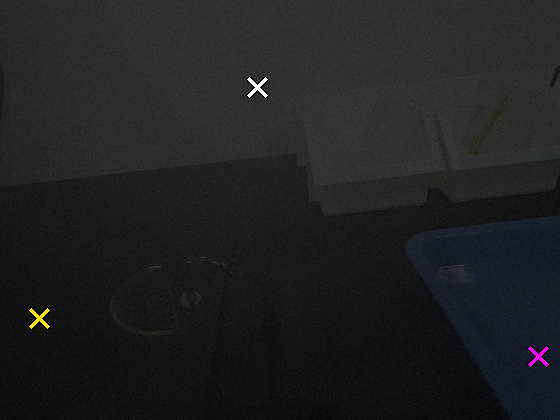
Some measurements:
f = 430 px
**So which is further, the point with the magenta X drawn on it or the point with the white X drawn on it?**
the point with the white X drawn on it

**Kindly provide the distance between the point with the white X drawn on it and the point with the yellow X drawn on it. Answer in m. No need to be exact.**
0.48 m

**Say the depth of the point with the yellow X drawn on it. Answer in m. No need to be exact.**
0.41 m

